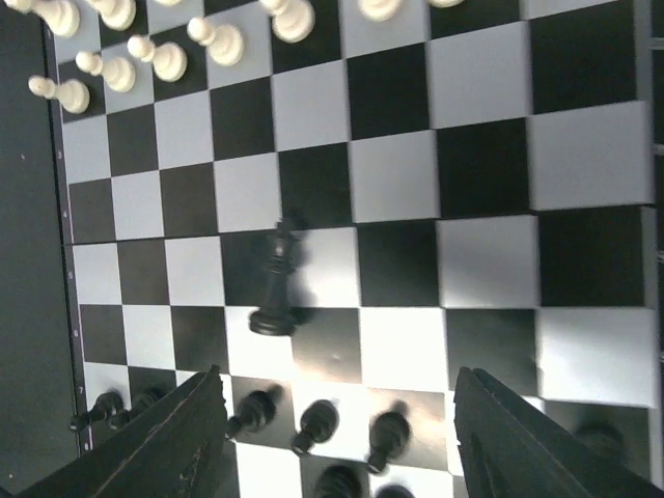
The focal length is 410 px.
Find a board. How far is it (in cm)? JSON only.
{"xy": [394, 176], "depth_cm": 15.1}
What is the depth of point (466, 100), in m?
0.141
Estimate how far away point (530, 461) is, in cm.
5.9
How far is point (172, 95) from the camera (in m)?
0.185
